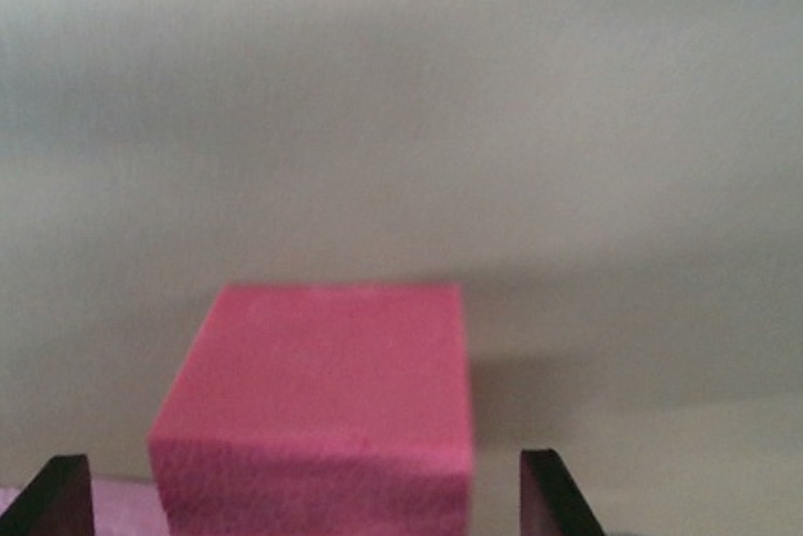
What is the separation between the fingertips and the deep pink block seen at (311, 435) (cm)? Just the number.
4
